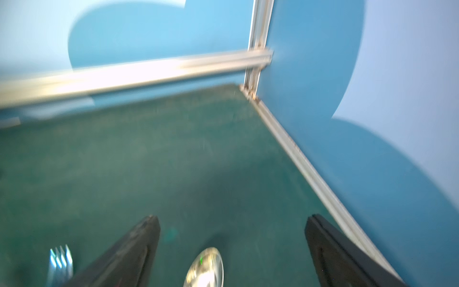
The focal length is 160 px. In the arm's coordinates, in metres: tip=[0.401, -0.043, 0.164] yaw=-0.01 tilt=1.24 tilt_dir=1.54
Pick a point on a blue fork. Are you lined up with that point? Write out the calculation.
Blue fork: at (59, 269)
Spot straight below the gripper: (226, 274)
Error right in the image ~ -0.204 m
Error up in the image ~ 0.001 m
Image right, in the arm's axes = (cos(yaw), sin(yaw)) = (cos(-0.01), sin(-0.01)) = (1.000, -0.010)
Image up, in the arm's axes = (-sin(yaw), cos(yaw)) = (0.010, 1.000)
Move = error right * image right + error up * image up = -0.204 * (1.000, -0.010) + 0.001 * (0.010, 1.000) = (-0.204, 0.003) m
New position = tip + move = (0.401, -0.043) + (-0.204, 0.003) = (0.197, -0.040) m
Distance to move = sqrt((-0.204)**2 + 0.003**2) = 0.204 m
Lined up (within 0.02 m)? 0.204 >= 0.02, so no
